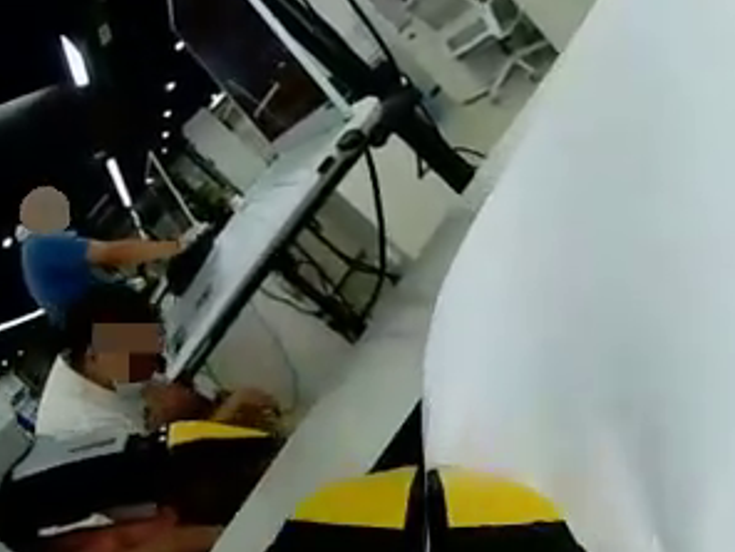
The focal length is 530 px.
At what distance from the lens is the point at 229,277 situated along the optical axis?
41.2 centimetres

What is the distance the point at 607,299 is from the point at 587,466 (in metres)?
0.091

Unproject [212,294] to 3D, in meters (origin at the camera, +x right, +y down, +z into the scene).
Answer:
(-0.131, 0.017, 0.430)

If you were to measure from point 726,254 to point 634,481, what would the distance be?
4.26 inches

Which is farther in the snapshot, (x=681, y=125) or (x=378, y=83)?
(x=378, y=83)

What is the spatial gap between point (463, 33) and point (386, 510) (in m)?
3.243

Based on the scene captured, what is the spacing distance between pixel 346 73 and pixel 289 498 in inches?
15.72

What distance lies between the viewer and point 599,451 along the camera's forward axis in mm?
183

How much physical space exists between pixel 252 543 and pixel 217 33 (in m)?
0.459

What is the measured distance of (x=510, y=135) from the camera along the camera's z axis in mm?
510

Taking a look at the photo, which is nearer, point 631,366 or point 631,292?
point 631,366

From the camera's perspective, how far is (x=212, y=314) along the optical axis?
381mm

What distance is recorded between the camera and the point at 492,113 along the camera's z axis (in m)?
3.007

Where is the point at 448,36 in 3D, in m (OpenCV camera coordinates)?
(0.484, -1.489, 2.997)

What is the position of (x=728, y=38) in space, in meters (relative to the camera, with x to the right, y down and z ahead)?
(0.262, -0.172, 0.288)

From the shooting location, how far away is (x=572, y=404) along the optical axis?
0.214 metres

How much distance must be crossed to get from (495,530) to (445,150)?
1.693 feet

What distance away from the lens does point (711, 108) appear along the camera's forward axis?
26.2 cm

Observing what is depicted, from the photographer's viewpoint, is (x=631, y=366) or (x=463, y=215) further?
(x=463, y=215)

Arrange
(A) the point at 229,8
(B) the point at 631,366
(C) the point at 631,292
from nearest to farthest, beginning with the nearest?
(B) the point at 631,366 < (C) the point at 631,292 < (A) the point at 229,8

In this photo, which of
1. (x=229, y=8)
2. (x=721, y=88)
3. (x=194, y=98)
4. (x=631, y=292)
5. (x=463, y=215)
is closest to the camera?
(x=631, y=292)

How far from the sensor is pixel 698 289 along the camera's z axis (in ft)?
0.636

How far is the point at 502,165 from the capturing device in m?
0.469
